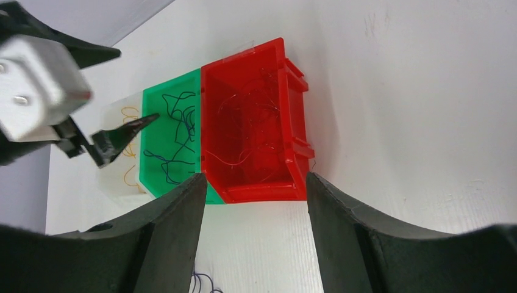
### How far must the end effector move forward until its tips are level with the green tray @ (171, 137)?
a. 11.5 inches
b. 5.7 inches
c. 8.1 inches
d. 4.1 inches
c

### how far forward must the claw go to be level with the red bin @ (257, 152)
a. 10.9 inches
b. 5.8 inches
b

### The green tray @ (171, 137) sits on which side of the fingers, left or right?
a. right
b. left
b

